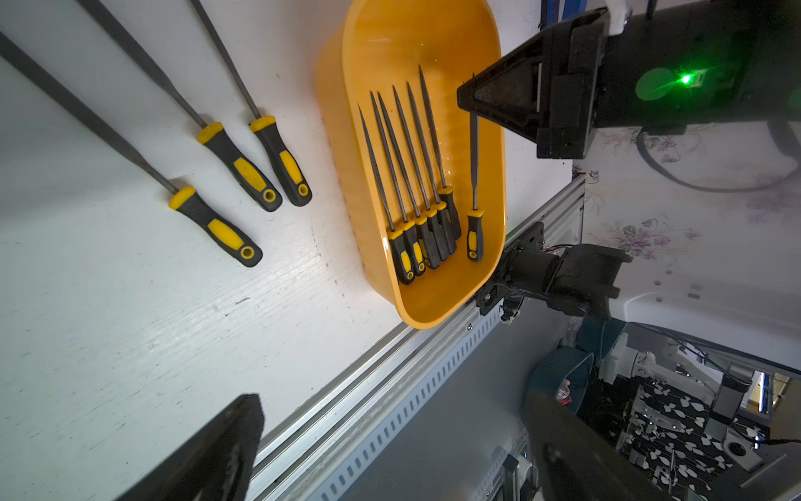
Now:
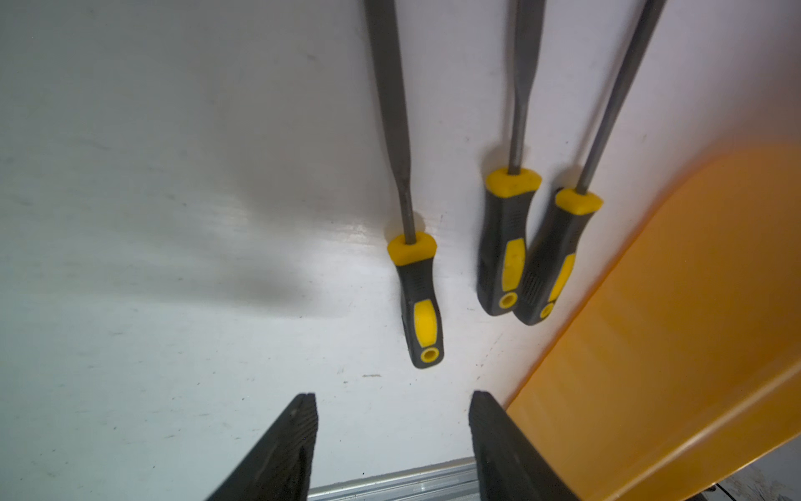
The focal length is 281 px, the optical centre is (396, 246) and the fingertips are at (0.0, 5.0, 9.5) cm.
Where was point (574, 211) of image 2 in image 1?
[257, 128]
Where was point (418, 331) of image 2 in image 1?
[225, 241]
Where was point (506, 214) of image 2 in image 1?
[218, 149]
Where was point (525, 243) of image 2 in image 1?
[249, 158]
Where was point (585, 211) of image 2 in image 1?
[264, 125]
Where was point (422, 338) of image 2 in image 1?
[232, 244]
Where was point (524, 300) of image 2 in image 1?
[285, 191]
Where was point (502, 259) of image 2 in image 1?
[239, 174]
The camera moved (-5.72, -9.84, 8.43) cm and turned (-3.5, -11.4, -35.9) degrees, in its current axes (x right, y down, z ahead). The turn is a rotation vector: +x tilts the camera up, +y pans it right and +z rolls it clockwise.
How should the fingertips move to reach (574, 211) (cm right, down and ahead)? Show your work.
In image 1: (257, 128)
Lens distortion: small
Without the rotation = (257, 128) rotated by (3.5, 11.4, 35.9) degrees = (411, 72)
Disparity in x = 411 - 574 = -163 px
Pixels from centre = 411 - 396 = 15 px
Depth = (focal length × move right - pixels from centre × move ahead) / disparity = (281 × (-5.72) - 15 × 8.43) / (-163) = (-1607.32 - 126.45) / (-163) = -1733.77 / (-163) = 10.6 cm
Right of the camera = (x - centre x) × depth / focal length = (574 - 396) × 10.6 / 281 = 6.7 cm
Down from the camera = (y - centre y) × depth / focal length = (211 - 246) × 10.6 / 281 = -1.3 cm
Offset = (right, down, depth) - fingertips = (6.7, -1.3, 10.6) - (0.0, 5.0, 9.5) = (6.7, -6.3, 1.1) cm
Between the fingers? no
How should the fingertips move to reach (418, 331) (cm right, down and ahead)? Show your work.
In image 1: (225, 241)
Lens distortion: small
Without the rotation = (225, 241) rotated by (3.5, 11.4, 35.9) degrees = (326, 150)
Disparity in y = 150 - 331 = -181 px
Pixels from centre = 150 - 246 = -96 px
Depth = (focal length × move down - pixels from centre × move ahead) / disparity = (281 × (-9.84) - (-96) × 8.43) / (-181) = (-2765.04 - (-809.28)) / (-181) = -1955.76 / (-181) = 10.8 cm
Right of the camera ≈ 0.9 cm
Down from the camera ≈ 3.1 cm
Offset = (right, down, depth) - fingertips = (0.9, 3.1, 10.8) - (0.0, 5.0, 9.5) = (0.9, -1.9, 1.3) cm
Between the fingers? no
